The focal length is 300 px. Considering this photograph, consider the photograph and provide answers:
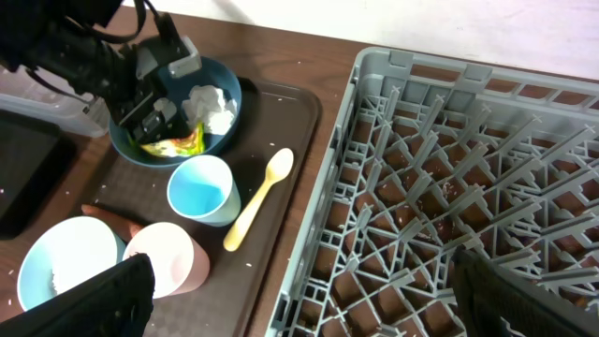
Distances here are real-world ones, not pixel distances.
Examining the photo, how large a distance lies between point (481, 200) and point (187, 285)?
363 mm

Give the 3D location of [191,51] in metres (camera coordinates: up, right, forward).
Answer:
(0.138, -0.125, 0.360)

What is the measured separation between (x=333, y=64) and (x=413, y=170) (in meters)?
0.231

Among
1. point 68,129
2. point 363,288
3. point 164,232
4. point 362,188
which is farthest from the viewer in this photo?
point 68,129

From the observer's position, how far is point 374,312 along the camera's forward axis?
1.121ft

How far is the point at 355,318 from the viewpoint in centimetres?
34.8

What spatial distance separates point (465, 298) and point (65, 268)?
47.3 centimetres

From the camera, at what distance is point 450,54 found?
1.679 ft

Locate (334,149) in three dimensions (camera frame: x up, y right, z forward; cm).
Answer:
(2.0, 4.4, 35.4)

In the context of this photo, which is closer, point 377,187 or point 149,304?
point 149,304

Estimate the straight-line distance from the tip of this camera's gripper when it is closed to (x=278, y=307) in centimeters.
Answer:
20.5

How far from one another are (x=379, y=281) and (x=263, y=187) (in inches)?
7.42

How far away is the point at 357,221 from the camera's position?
35.9cm

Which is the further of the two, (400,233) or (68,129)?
(68,129)

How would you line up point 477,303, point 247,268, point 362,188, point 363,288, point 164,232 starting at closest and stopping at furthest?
point 477,303 < point 164,232 < point 363,288 < point 247,268 < point 362,188

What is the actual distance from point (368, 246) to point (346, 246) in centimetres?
2.6

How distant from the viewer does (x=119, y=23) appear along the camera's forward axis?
62.0 cm

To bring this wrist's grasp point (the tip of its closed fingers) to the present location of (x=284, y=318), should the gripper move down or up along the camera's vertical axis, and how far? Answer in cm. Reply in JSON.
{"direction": "down", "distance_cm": 11.1}

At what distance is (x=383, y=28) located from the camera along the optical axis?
1.660 ft

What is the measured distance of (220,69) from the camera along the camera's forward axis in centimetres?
47.8

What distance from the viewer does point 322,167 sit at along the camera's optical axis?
33.0 centimetres

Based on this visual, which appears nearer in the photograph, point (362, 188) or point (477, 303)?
point (477, 303)

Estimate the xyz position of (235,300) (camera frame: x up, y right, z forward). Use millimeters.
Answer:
(-162, -74, 367)

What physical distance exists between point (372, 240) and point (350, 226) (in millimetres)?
31

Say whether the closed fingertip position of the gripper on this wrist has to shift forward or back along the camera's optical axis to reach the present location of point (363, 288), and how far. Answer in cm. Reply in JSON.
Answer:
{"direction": "forward", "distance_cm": 25.6}

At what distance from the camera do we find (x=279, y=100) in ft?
1.623

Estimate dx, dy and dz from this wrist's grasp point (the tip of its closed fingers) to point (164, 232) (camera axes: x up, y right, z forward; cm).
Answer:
(-3.6, -14.2, 23.0)
